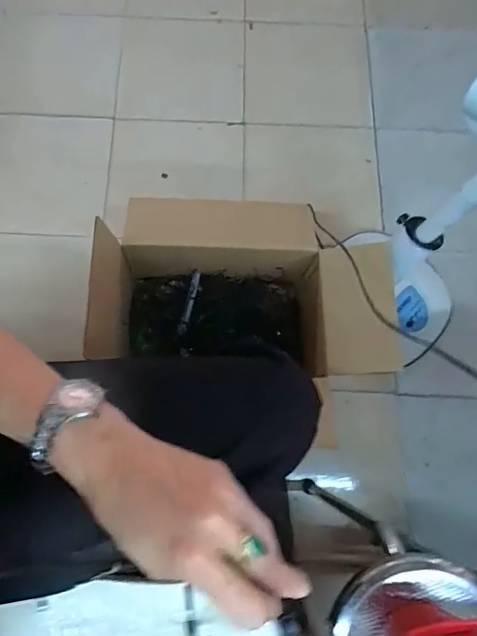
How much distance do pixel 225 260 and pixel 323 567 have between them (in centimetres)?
77.4

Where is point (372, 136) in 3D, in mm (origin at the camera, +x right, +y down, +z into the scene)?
(408, -574, 1480)

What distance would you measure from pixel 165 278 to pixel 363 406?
61.2cm

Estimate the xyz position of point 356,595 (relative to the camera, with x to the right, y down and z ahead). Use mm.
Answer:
(159, 384, 680)

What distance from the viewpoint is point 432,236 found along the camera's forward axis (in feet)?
3.148

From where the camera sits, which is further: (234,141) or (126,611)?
(234,141)

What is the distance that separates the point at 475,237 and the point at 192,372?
1.220 meters

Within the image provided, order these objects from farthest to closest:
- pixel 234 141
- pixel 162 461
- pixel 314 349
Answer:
1. pixel 234 141
2. pixel 314 349
3. pixel 162 461

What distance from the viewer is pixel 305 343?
106.4 cm

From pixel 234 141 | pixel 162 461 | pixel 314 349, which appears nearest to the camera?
pixel 162 461

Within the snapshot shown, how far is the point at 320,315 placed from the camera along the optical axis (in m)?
1.059

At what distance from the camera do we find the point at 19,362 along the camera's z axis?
0.294m

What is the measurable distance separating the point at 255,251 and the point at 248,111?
1.876 feet

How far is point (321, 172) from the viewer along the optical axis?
152.8 cm

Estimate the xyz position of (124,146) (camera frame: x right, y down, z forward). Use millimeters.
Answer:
(-382, -572, 1476)

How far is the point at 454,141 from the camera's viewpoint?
4.574 feet

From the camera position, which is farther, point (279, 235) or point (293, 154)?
point (293, 154)

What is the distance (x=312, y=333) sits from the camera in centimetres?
106.1

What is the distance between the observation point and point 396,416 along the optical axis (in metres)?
1.254

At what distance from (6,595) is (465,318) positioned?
1.500m

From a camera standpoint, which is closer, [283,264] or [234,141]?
[283,264]

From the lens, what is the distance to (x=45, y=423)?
26.1cm

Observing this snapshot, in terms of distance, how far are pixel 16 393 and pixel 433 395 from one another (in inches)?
46.58
